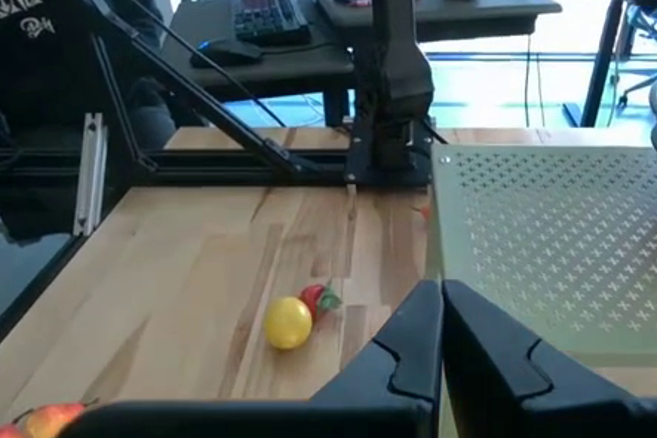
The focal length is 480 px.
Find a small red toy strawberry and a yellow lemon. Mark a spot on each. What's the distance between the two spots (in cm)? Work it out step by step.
Small red toy strawberry: at (318, 294), depth ≈ 45.8 cm
Yellow lemon: at (288, 324), depth ≈ 41.9 cm
Gap across the image ≈ 2.8 cm
Depth gap = 45.8 - 41.9 = 3.9 cm
Distance = √(gap across the image² + depth gap²) = √(2.8² + 3.9²) = 4.8 cm
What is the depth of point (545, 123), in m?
2.729
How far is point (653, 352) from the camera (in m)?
0.247
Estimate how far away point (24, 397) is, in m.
0.391
